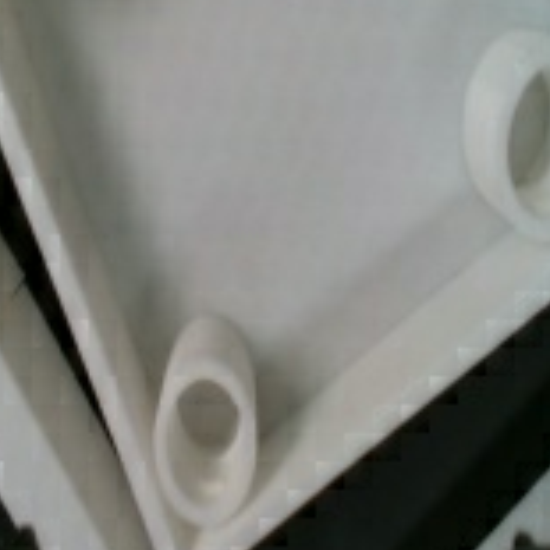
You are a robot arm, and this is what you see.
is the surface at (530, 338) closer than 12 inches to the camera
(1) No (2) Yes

2

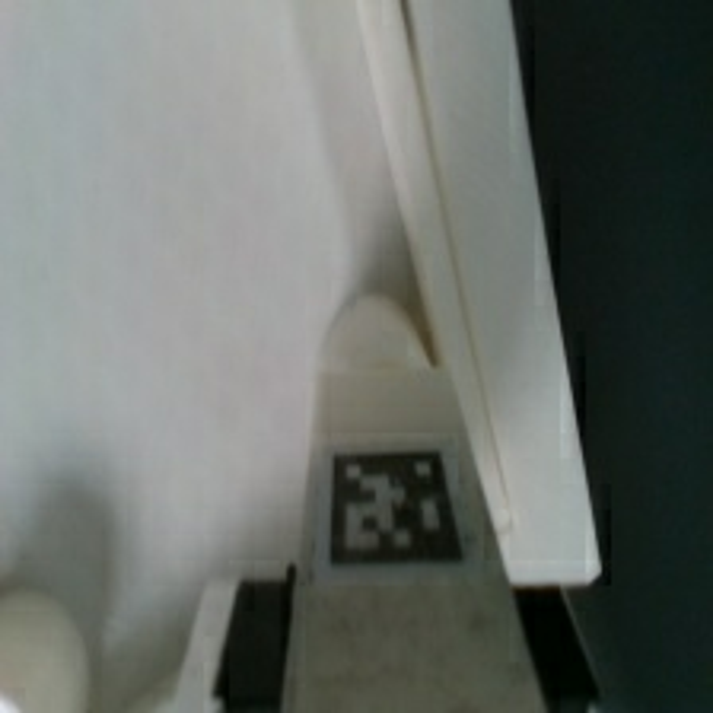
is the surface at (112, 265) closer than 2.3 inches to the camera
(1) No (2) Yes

1

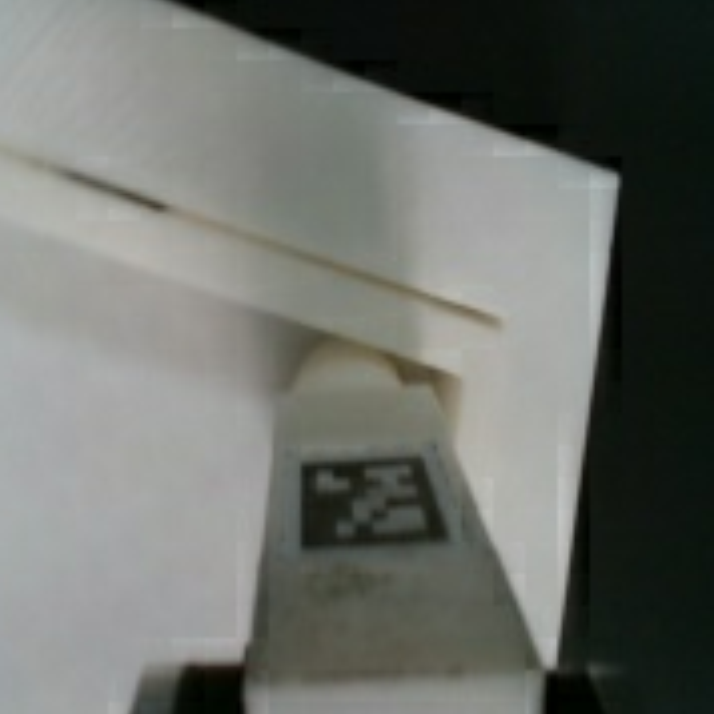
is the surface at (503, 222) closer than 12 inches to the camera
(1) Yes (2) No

1

